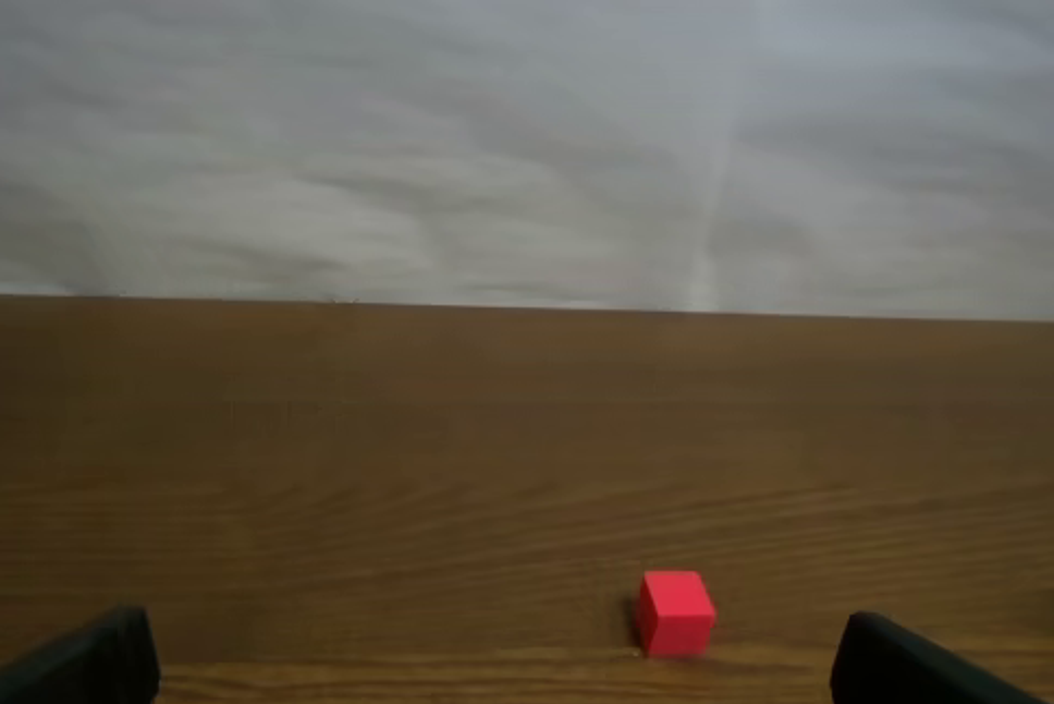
[request] Is the red cube located at <671, 602>'s width bigger than 7.8 cm? Reply YES or NO.
[reply] NO
